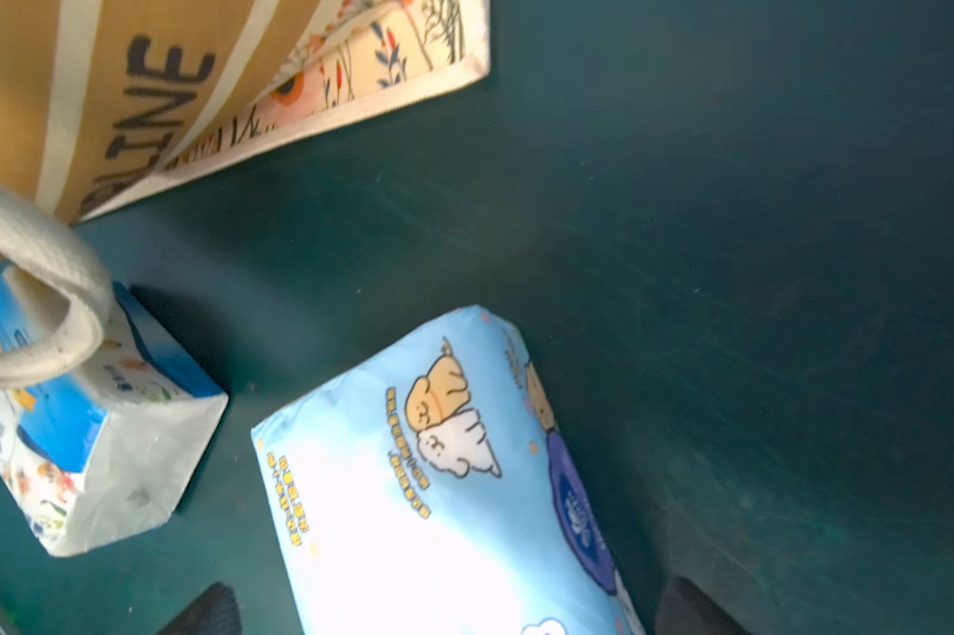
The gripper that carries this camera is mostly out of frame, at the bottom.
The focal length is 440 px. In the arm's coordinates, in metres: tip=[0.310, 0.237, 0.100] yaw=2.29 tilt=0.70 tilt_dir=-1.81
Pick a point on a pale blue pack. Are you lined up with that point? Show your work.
Pale blue pack: pixel (455, 534)
Where the gripper would land if it went straight down: (484, 575)
Error right in the image ≈ -0.008 m
Error up in the image ≈ 0.009 m
Image right, in the arm's axes = (cos(yaw), sin(yaw)) = (cos(2.29), sin(2.29)) = (-0.659, 0.752)
Image up, in the arm's axes = (-sin(yaw), cos(yaw)) = (-0.752, -0.659)
Move = error right · image right + error up · image up = -0.008 · (-0.659, 0.752) + 0.009 · (-0.752, -0.659) = (-0.001, -0.012) m
New position = tip + move = (0.310, 0.237) + (-0.001, -0.012) = (0.309, 0.225) m
Length of the move = √((-0.001)² + (-0.012)²) = 0.012 m
Lined up (within 0.02 m)? 0.012 < 0.02, so yes
